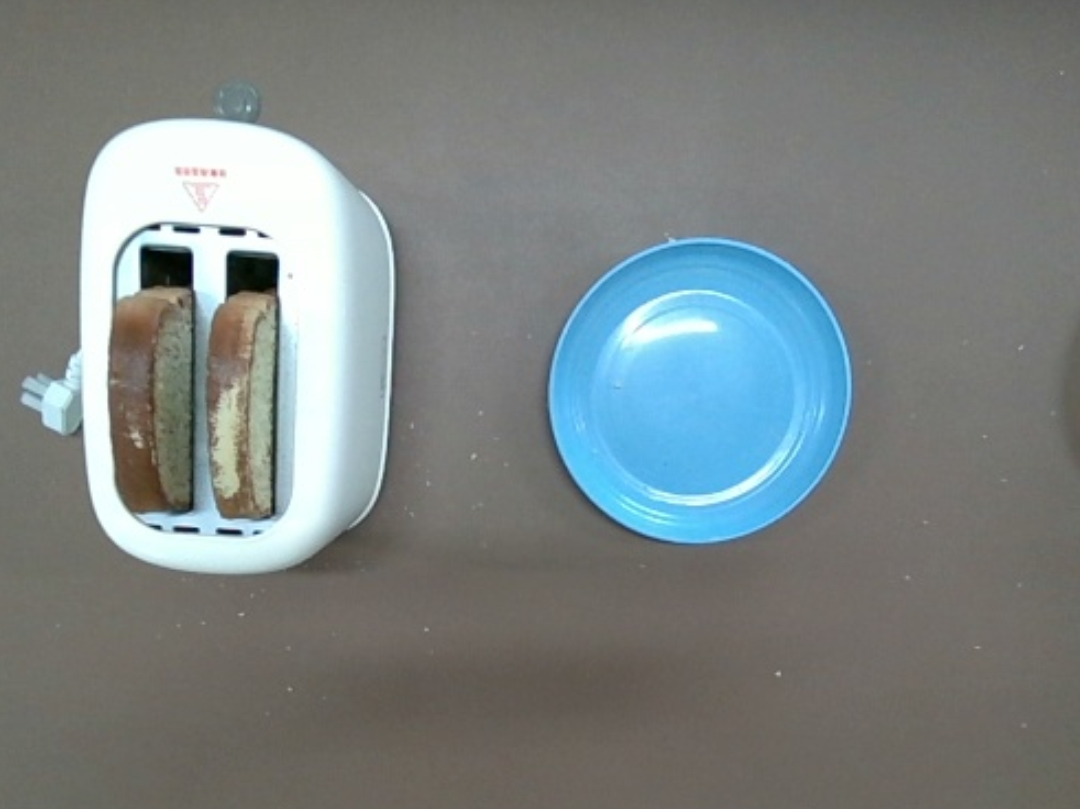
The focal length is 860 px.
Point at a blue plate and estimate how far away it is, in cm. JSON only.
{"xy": [702, 366], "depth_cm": 57.2}
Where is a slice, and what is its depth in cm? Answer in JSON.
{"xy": [150, 344], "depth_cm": 36.5}
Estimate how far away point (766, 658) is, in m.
0.62
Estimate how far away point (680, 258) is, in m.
0.55
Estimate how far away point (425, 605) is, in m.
0.61
